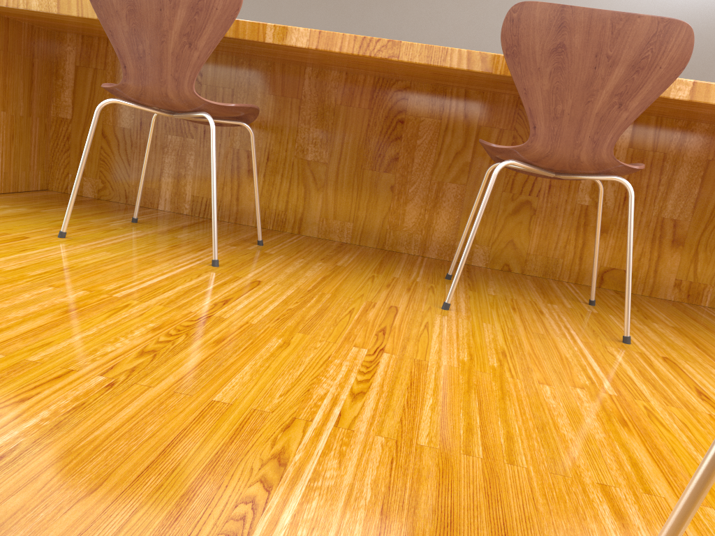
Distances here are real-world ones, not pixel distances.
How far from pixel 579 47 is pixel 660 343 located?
0.69 meters

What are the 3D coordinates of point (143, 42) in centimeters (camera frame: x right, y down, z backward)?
(-50, -53, -145)

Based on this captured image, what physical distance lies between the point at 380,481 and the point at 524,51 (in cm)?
101

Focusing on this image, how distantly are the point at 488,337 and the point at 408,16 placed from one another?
4.00 ft

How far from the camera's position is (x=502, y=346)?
3.99ft

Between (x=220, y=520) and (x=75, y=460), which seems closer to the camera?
(x=220, y=520)

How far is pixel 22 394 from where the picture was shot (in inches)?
28.7

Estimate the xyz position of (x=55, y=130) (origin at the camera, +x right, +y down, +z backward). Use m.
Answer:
(-1.08, -0.49, -2.22)

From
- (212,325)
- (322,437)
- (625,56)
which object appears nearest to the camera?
(322,437)

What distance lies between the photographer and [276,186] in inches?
83.9

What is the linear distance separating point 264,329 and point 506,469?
1.69 feet

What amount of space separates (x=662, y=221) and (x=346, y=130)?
105 cm

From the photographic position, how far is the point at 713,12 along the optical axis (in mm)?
1870

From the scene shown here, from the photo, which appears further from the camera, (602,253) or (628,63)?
(602,253)

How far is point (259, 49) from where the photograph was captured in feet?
5.78

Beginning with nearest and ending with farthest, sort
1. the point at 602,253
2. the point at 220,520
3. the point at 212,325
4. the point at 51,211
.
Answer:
the point at 220,520 < the point at 212,325 < the point at 51,211 < the point at 602,253

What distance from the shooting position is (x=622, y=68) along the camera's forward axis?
129cm

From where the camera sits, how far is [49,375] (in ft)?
2.59

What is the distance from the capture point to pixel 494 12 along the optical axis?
197 cm

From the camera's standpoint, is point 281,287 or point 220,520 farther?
point 281,287

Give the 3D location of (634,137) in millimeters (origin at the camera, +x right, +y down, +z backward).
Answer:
(860, -407, -1924)

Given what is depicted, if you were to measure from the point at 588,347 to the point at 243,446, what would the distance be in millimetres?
863

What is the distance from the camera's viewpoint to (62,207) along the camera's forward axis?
1968mm
